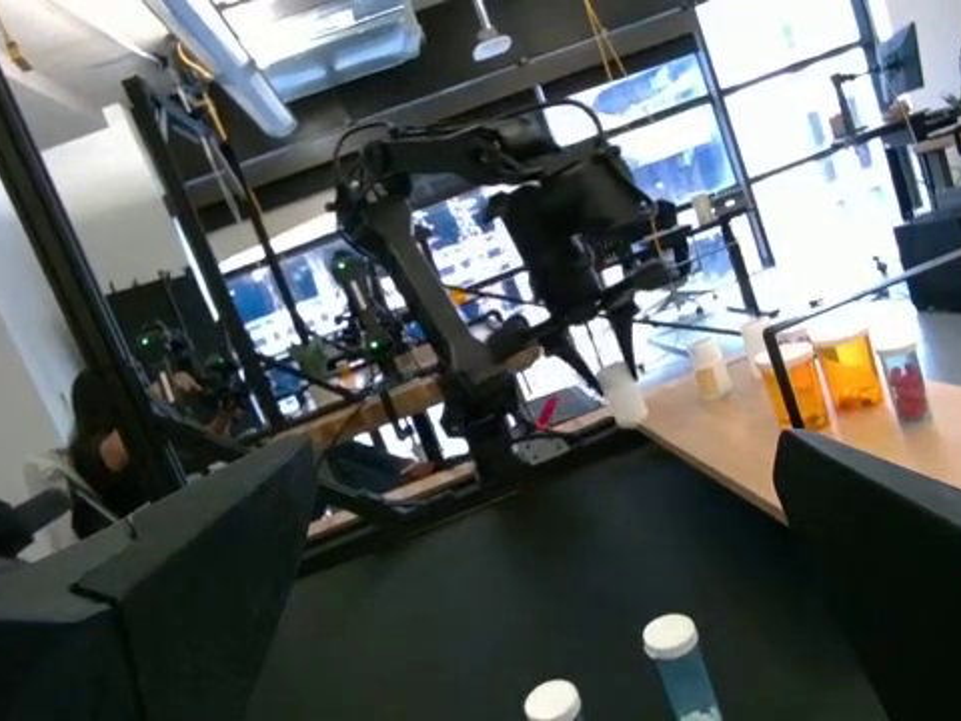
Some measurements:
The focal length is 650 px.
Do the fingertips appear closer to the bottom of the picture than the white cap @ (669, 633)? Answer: No
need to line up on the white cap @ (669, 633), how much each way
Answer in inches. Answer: Right by 3 in / down by 7 in
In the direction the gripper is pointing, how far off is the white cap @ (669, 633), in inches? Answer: About 6 in
